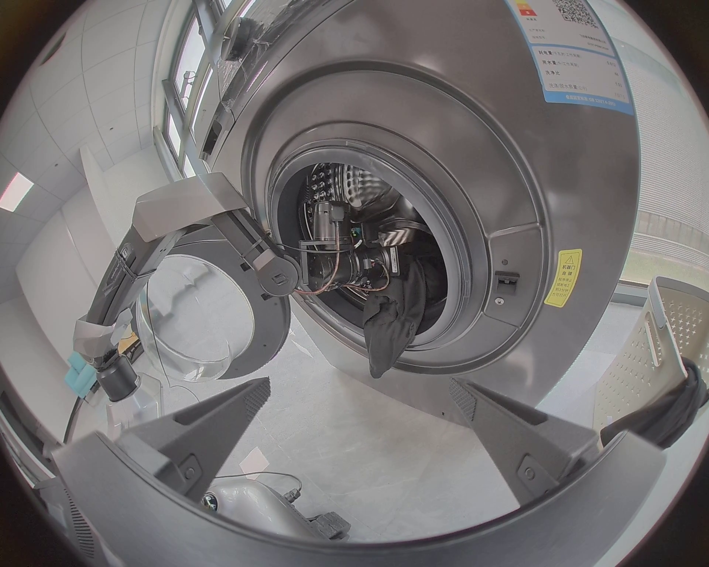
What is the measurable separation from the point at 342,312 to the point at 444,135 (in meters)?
0.340

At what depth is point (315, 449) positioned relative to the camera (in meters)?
0.450

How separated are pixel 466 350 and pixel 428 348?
0.062 meters

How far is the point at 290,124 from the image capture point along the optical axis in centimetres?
16.7

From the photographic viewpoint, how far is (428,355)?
28.2 cm

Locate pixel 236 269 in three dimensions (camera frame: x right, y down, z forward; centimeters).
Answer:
(-23.6, -2.7, 34.4)

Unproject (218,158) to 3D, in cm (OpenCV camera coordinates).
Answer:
(-25.6, -23.3, 27.1)

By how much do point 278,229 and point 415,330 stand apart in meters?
0.276

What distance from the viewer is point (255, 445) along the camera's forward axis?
490 millimetres

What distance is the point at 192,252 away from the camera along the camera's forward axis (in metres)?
0.304

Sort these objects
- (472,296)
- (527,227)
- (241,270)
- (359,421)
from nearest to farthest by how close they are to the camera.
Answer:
(527,227)
(472,296)
(241,270)
(359,421)

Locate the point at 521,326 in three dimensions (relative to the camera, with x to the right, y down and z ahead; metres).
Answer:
(0.165, 0.043, 0.150)

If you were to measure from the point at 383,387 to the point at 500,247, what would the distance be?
49.1 centimetres

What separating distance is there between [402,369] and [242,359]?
402mm

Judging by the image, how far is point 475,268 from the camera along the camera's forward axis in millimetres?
156

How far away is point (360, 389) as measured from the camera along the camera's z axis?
58.1 centimetres

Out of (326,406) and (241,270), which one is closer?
(241,270)

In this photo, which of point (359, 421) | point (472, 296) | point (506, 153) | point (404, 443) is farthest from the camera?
point (359, 421)

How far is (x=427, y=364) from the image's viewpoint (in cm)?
30.2

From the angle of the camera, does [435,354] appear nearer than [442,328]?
No

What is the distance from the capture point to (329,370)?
0.685m

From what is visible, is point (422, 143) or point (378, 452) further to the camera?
point (378, 452)

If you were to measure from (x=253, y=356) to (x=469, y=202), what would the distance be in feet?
1.772
